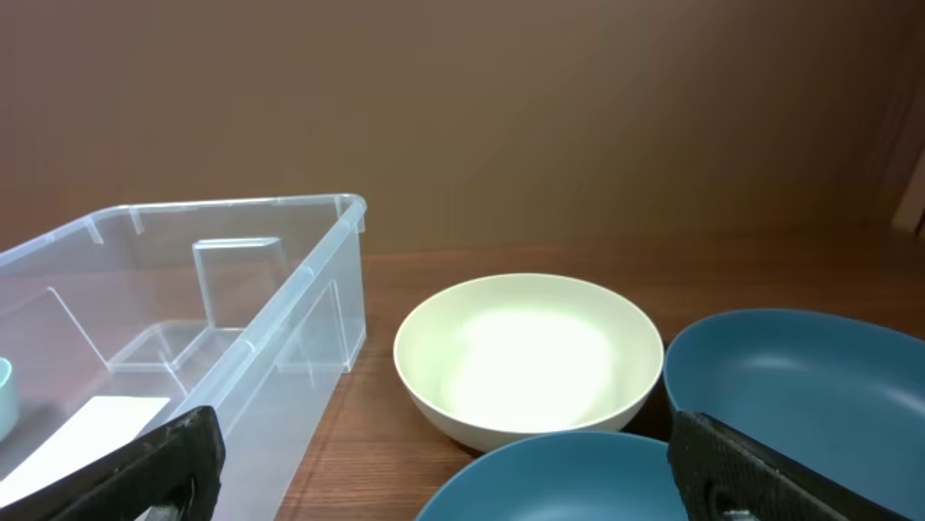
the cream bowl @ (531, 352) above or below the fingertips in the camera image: Above
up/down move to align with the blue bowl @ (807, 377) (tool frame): Down: 6.3 inches
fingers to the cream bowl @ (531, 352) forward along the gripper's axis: 10.9 inches
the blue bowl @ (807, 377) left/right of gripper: Right
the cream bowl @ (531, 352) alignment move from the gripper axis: Right: 2.5 inches, down: 7.1 inches
